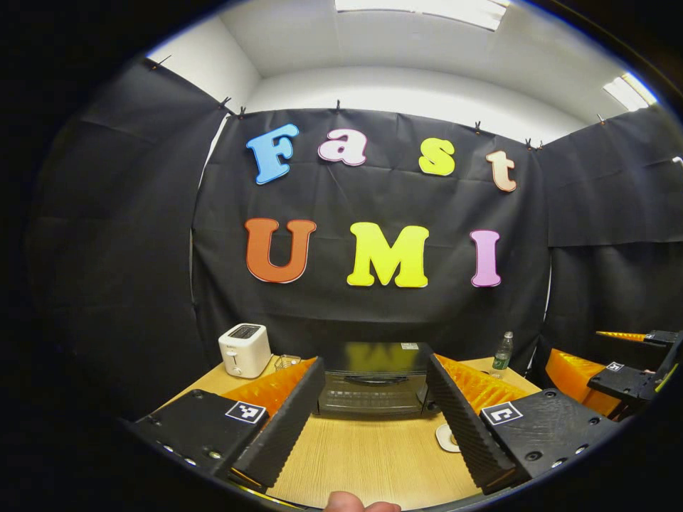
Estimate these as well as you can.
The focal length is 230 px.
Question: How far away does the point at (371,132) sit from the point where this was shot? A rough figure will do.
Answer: 95 centimeters

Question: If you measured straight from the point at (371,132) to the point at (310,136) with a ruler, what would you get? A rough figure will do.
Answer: 29 centimeters

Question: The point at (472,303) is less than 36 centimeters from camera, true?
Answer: Nope

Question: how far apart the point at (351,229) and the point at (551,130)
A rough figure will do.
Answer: 167 centimeters

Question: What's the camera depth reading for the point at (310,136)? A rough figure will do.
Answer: 95 centimeters

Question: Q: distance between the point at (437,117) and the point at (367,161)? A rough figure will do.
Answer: 53 centimeters

